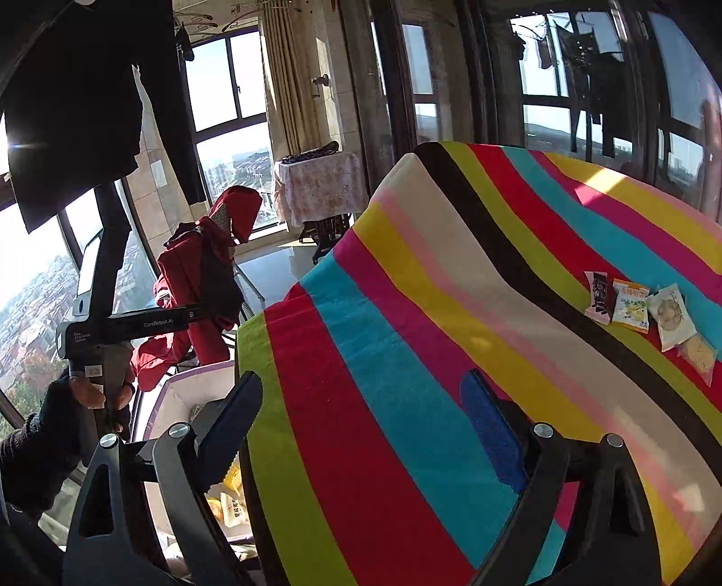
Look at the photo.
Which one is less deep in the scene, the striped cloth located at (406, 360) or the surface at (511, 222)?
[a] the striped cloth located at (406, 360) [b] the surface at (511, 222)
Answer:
a
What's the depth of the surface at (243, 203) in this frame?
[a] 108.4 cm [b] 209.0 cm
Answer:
a
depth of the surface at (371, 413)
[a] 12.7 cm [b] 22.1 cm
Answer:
b
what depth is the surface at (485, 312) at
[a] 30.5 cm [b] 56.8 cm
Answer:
a
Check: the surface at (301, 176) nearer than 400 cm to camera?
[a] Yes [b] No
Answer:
a
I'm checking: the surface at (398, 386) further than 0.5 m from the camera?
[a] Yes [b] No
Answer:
b
